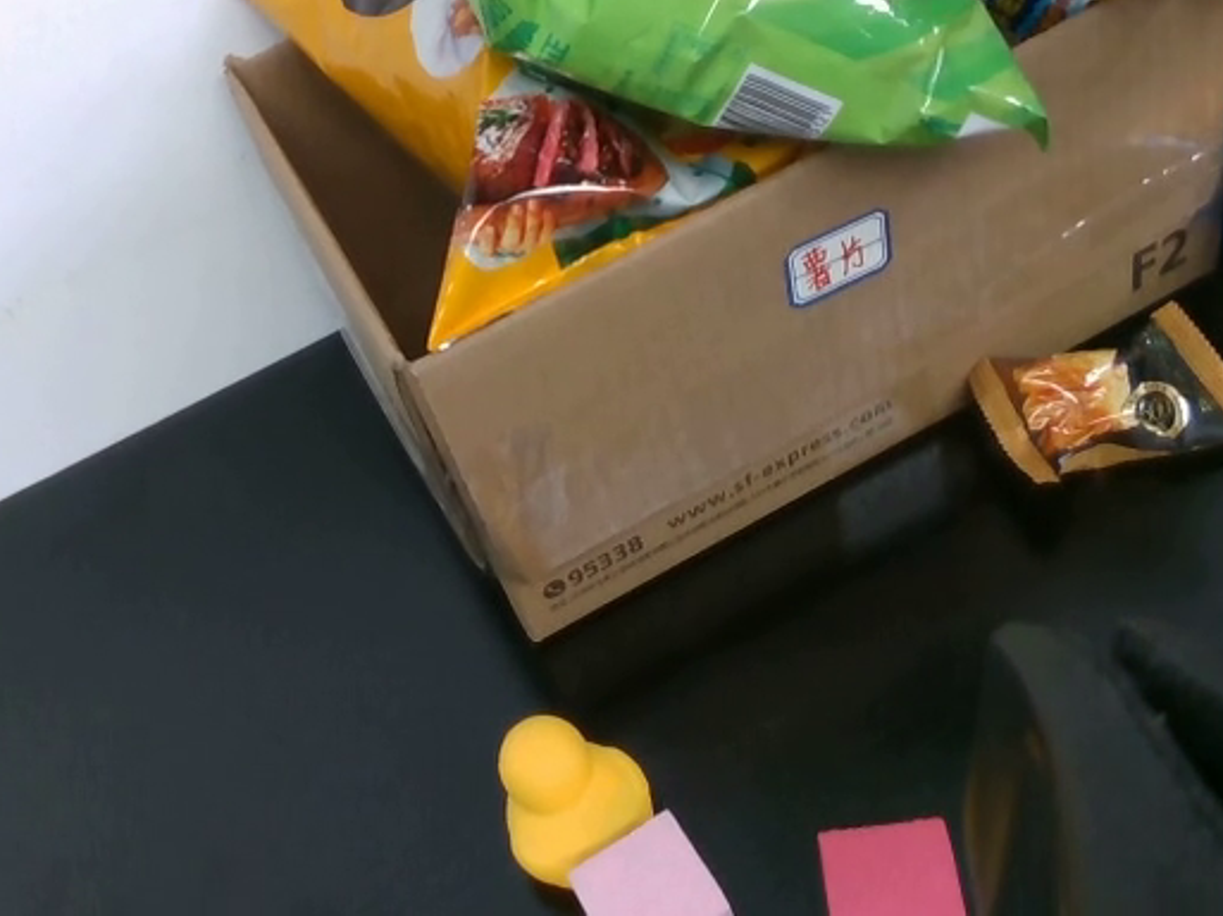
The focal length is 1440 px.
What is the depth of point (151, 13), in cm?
55.6
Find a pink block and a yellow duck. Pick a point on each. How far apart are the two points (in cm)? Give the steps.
Pink block: at (652, 874), depth: about 41.6 cm
Yellow duck: at (575, 795), depth: about 44.7 cm
Difference across the image: about 2.4 cm
Depth difference = 44.7 - 41.6 = 3.1 cm
Straight-line distance = sqrt(difference across the image^2 + depth difference^2) = sqrt(2.4^2 + 3.1^2) = 3.9 cm
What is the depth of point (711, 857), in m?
0.449
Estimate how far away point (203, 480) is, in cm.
62.9
